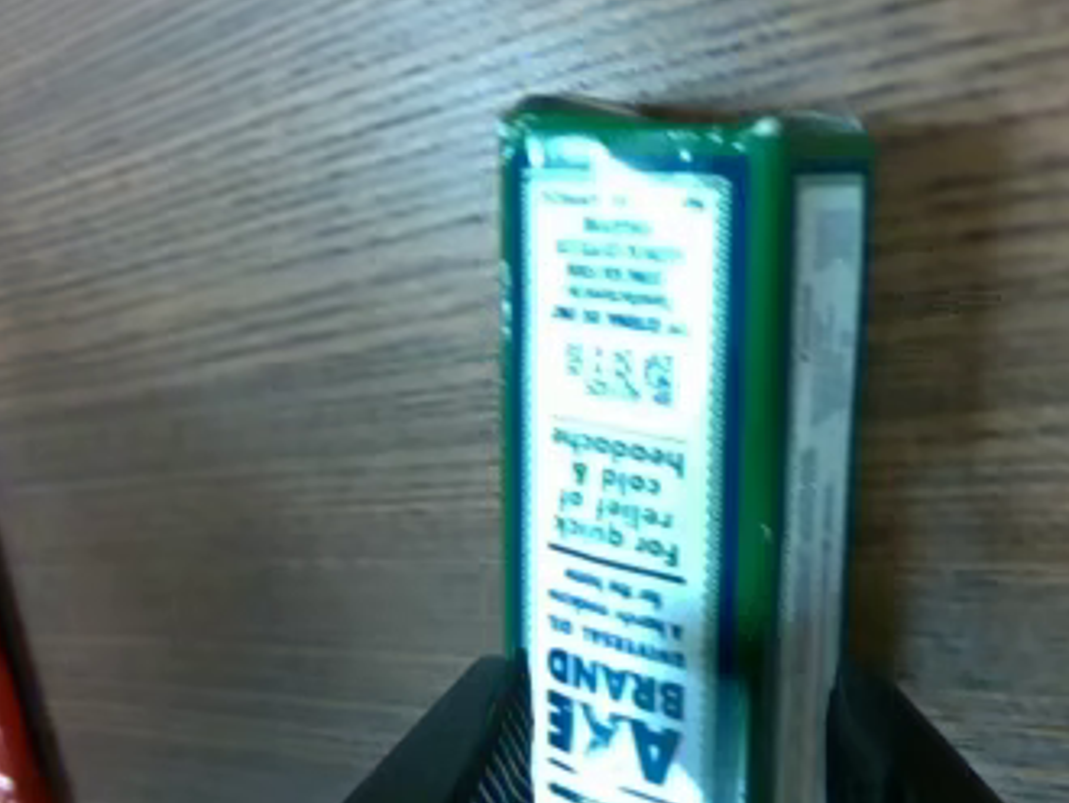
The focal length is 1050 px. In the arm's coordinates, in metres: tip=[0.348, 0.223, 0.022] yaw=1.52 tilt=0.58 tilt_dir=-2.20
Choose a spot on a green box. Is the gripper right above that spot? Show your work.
Green box: at (681, 225)
Spot straight below the gripper: (674, 706)
Gap right in the picture: about 0.004 m
Gap up in the picture: about 0.043 m
Picture right, in the arm's axes = (cos(yaw), sin(yaw)) = (cos(1.52), sin(1.52)) = (0.051, 0.999)
Picture up, in the arm's axes = (-sin(yaw), cos(yaw)) = (-0.999, 0.051)
Move = gap right * picture right + gap up * picture up = 0.004 * (0.051, 0.999) + 0.043 * (-0.999, 0.051) = (-0.043, 0.006) m
New position = tip + move = (0.348, 0.223) + (-0.043, 0.006) = (0.305, 0.229) m
Length of the move = sqrt((-0.043)^2 + 0.006^2) = 0.043 m
Lined up (within 0.02 m)? 0.043 >= 0.02, so no
